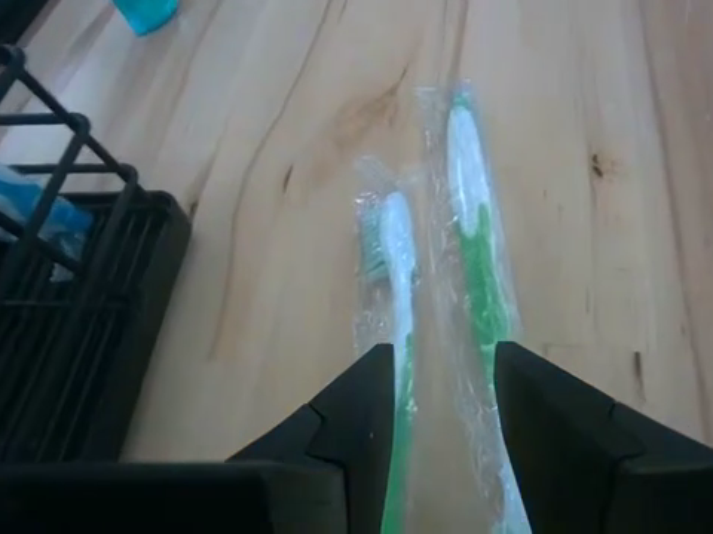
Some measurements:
Prompt: How much distance separates the camera from the point at (x=407, y=22)? (Unit: centimetres)
Response: 22.8

Prompt: How much distance separates the camera from the point at (x=507, y=310)? (Unit: centimetres)
Response: 14.9

Prompt: How much distance separates the camera from the point at (x=262, y=153)? (Unit: centimetres)
Response: 20.6

Prompt: How much distance separates the camera from the point at (x=327, y=110)? (Unit: centimetres)
Response: 21.0

Prompt: How much distance separates the camera from the point at (x=229, y=252)? (Unit: centimetres)
Response: 18.4

Prompt: How much distance separates the camera from the point at (x=471, y=202)? (Unit: centimetres)
Response: 17.1

